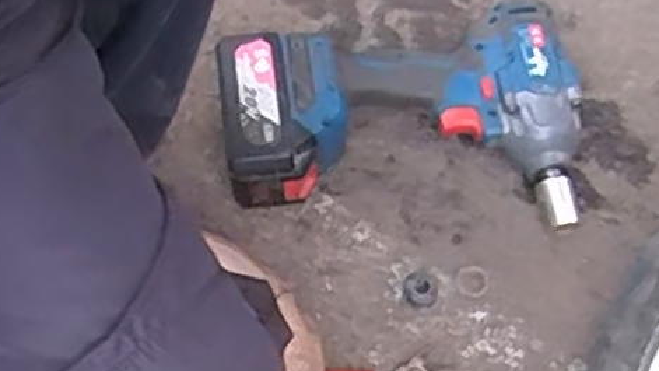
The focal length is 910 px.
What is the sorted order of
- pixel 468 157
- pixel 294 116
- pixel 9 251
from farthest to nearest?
pixel 468 157 > pixel 294 116 > pixel 9 251

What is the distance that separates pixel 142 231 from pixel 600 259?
41.7cm

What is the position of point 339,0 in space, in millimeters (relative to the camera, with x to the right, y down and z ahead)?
(8, -150, 743)

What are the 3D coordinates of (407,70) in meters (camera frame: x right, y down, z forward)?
(0.057, -0.083, 0.657)

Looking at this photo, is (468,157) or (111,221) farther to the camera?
(468,157)

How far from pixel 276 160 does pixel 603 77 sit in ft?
0.917

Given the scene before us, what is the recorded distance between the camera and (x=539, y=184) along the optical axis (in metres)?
0.635

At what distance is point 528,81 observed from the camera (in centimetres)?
63.7

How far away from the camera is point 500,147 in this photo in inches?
25.87

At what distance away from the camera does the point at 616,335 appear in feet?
1.745

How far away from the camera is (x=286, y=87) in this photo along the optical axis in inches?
24.54

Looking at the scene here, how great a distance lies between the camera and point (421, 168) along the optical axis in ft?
2.227

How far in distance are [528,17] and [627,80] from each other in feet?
0.362

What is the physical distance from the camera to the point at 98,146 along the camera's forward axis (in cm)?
31.5

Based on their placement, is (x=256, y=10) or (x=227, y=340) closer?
(x=227, y=340)

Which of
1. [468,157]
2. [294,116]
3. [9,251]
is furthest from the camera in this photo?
[468,157]

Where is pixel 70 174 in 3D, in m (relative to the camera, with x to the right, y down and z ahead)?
(-0.086, -0.004, 0.305)

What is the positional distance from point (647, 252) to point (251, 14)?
1.228 feet

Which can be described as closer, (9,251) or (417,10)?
(9,251)

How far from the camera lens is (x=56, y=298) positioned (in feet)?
0.994

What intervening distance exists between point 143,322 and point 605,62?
52.0 centimetres

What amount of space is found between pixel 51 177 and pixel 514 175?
44.0 centimetres

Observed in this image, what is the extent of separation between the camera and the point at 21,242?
0.302 m
